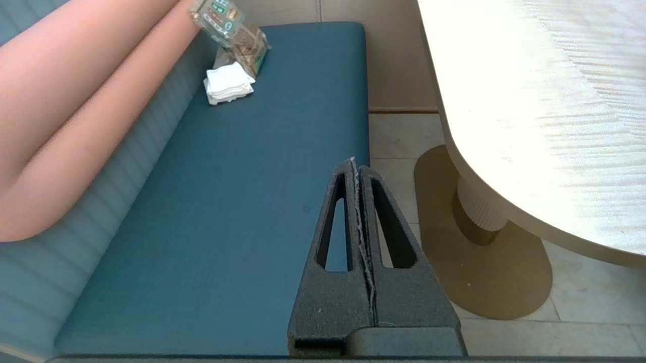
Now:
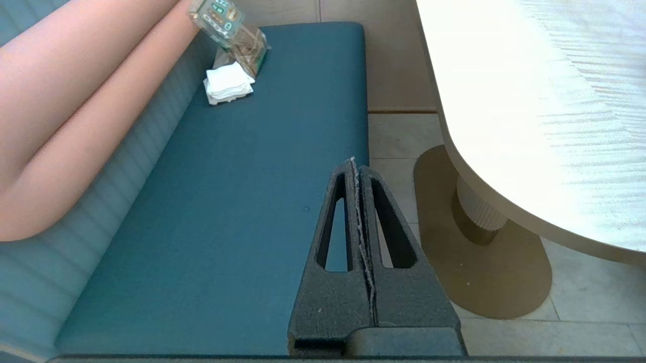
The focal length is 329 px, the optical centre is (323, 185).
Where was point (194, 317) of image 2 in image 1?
[193, 318]
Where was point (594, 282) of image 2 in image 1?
[595, 283]
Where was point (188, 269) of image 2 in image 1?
[188, 270]
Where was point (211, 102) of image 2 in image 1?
[211, 102]
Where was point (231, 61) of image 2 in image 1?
[231, 61]
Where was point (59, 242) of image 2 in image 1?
[58, 242]
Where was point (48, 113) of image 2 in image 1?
[48, 113]
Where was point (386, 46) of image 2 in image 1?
[387, 45]
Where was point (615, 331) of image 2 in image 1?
[616, 333]
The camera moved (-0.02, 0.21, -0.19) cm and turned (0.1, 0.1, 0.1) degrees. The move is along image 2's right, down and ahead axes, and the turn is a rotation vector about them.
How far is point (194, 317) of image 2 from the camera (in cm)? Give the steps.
In image 1: (193, 318)
Lens distortion: small
Corrected for the turn = (193, 318) rotated by (-0.1, -0.1, -0.1) degrees = (192, 319)
Shift in x = 192 − 194 = -2 px, too small to triangulate
Depth ≈ 56.3 cm
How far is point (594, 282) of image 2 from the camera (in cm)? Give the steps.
In image 1: (595, 283)
Lens distortion: small
Corrected for the turn = (595, 283) rotated by (-0.1, -0.1, -0.1) degrees = (594, 283)
Shift in y = 283 − 282 = 1 px, too small to triangulate
Depth ≈ 101.9 cm
